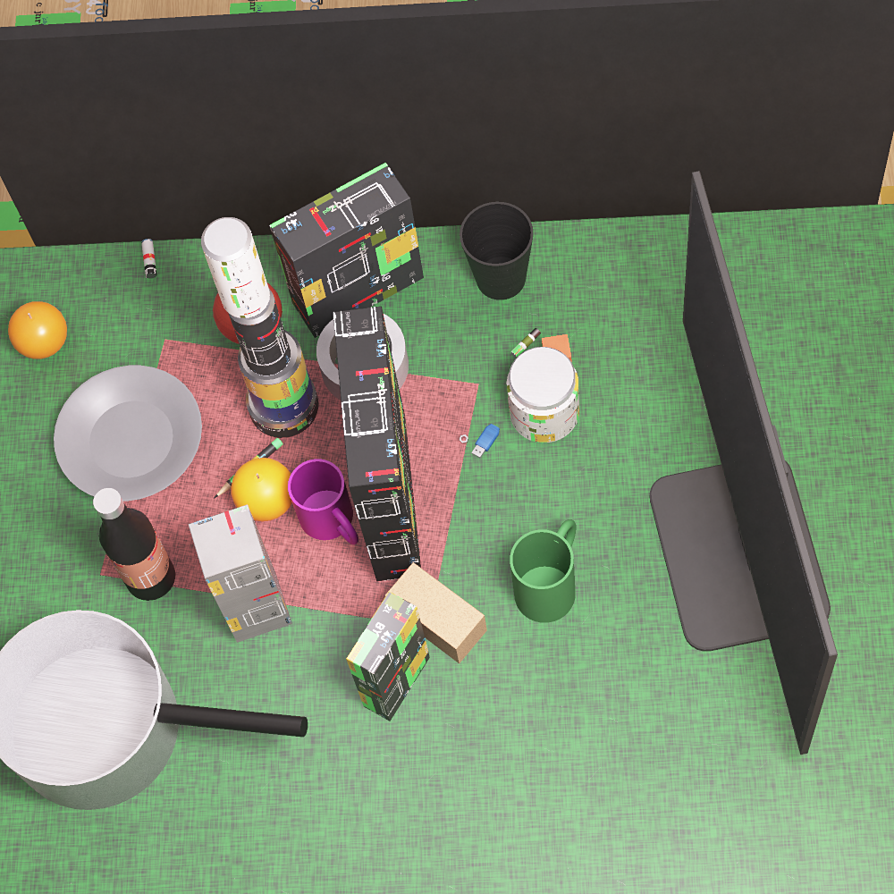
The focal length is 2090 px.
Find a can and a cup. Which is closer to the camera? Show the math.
Can: at (235, 267), depth ≈ 217.0 cm
Cup: at (498, 248), depth ≈ 258.3 cm
Depths: 217.0 < 258.3
Closer: can
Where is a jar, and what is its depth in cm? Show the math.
Pixel: (543, 394)
Edges: (543, 347), (543, 442)
Apparent span = 442 - 347 = 95 px
Real span ≈ 11.8 cm
Depth = focal length * real span / apparent span = 2090 * 11.8 / 95 = 259.6 cm
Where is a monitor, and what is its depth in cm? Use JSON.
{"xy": [741, 503], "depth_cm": 228.4}
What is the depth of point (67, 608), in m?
2.452
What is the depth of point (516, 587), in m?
2.345
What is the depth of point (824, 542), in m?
2.417
